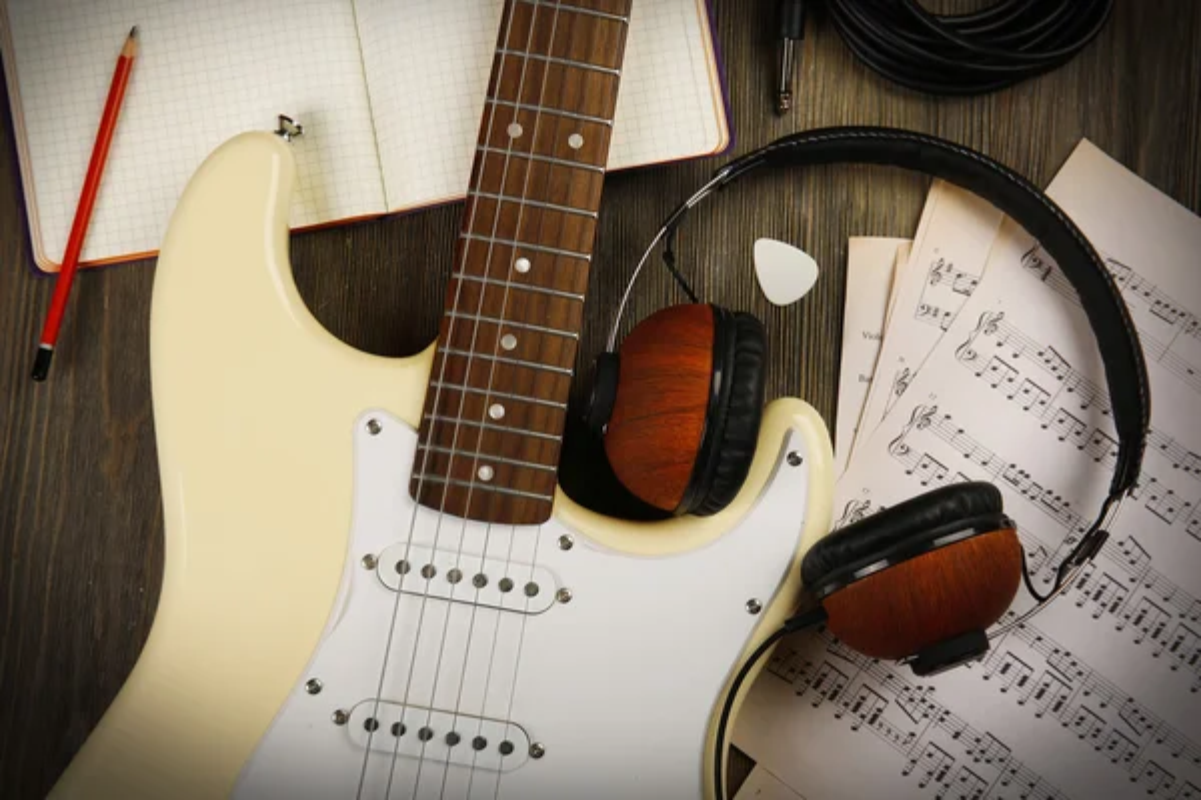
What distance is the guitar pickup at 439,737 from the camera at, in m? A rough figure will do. Somewhere near 0.62 m.
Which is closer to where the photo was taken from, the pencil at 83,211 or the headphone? Closer: the headphone
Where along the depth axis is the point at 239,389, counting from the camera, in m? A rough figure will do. Around 0.63 m.
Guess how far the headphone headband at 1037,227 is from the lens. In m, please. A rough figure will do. Approximately 0.69 m.
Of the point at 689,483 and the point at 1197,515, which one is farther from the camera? Farther: the point at 1197,515
